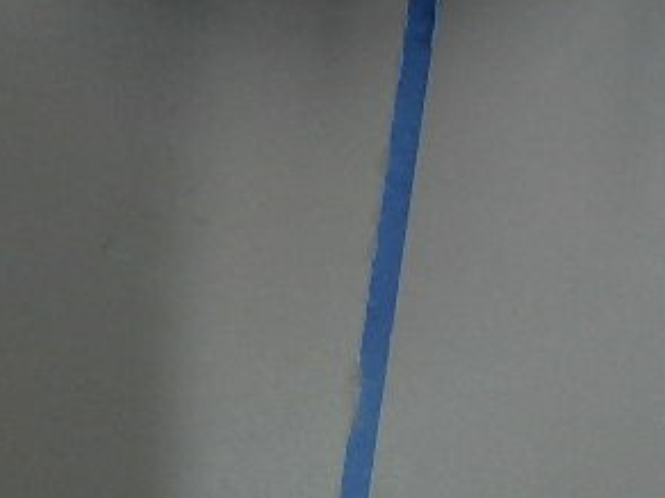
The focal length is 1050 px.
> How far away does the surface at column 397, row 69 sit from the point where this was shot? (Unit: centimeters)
34.9 centimetres
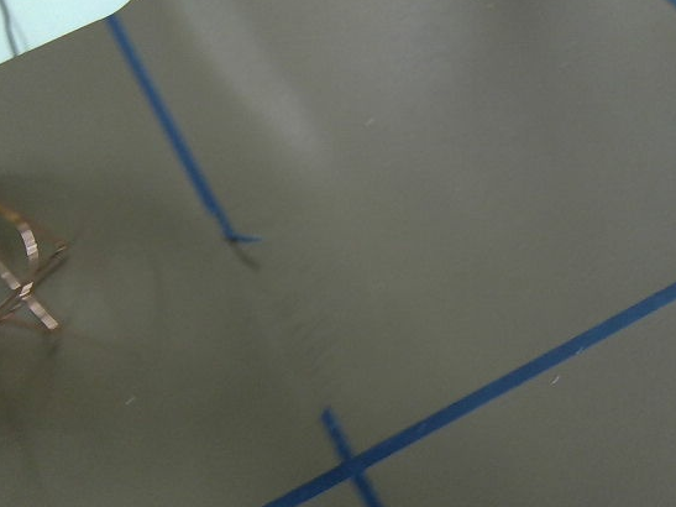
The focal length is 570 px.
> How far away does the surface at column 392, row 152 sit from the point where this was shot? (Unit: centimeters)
41.5 centimetres
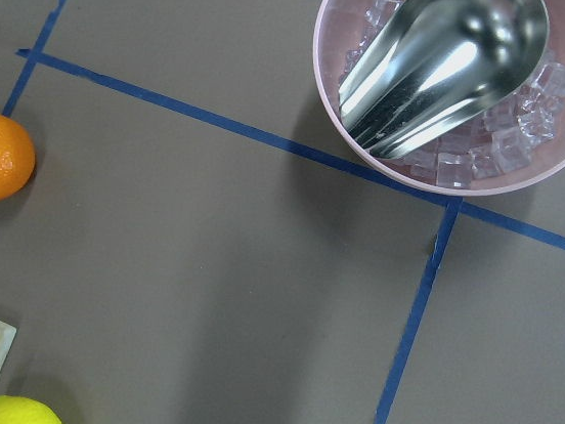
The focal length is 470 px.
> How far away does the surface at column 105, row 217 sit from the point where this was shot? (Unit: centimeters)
41.6 centimetres
